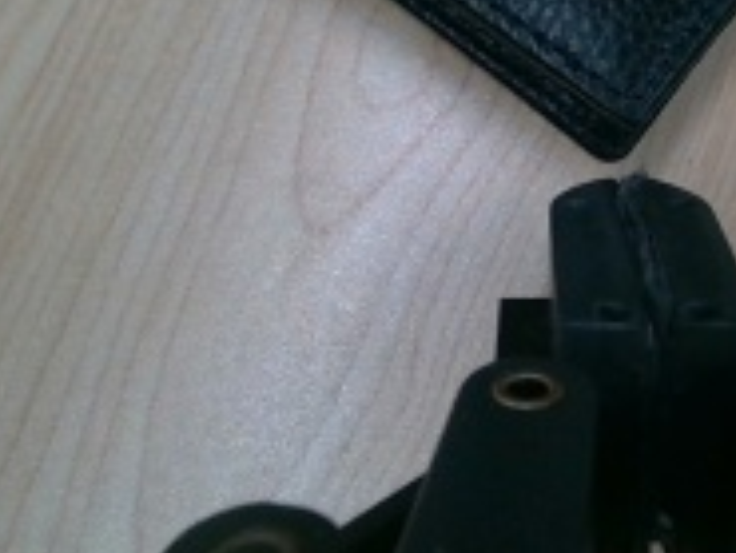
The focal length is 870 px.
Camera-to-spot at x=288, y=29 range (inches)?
I'd estimate 5.0 inches.
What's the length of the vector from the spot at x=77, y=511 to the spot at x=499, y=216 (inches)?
Roughly 2.6 inches in a straight line.
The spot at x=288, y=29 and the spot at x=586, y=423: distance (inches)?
Looks like 3.2 inches.
